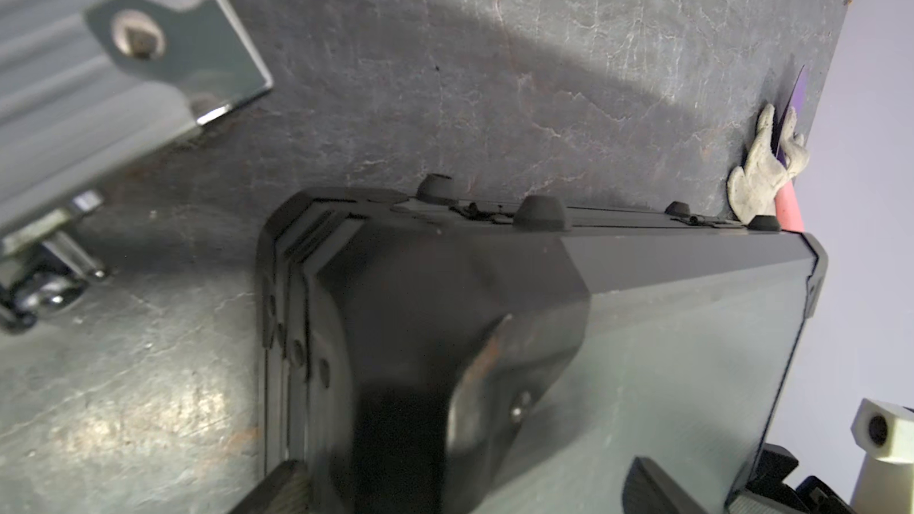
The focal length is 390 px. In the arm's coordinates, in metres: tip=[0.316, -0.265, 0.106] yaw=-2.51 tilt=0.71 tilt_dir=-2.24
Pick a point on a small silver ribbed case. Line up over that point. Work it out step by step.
Small silver ribbed case: at (24, 103)
Spot straight below the gripper: (324, 344)
Offset right in the image ≈ -0.059 m
Offset up in the image ≈ 0.080 m
Image right, in the arm's axes = (cos(yaw), sin(yaw)) = (cos(-2.51), sin(-2.51)) = (-0.807, -0.590)
Image up, in the arm's axes = (-sin(yaw), cos(yaw)) = (0.590, -0.807)
Move = offset right * image right + offset up * image up = -0.059 * (-0.807, -0.590) + 0.080 * (0.590, -0.807) = (0.095, -0.030) m
Target = tip + move = (0.316, -0.265) + (0.095, -0.030) = (0.411, -0.295) m
Distance to move = sqrt(0.095^2 + (-0.030)^2) = 0.100 m
Lined up already (within 0.02 m)? 0.100 >= 0.02, so no
